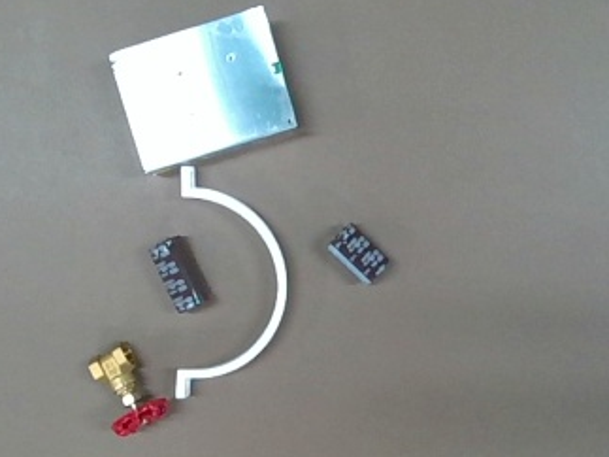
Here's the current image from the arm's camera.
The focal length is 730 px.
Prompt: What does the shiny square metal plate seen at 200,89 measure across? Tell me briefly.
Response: 12.9 centimetres

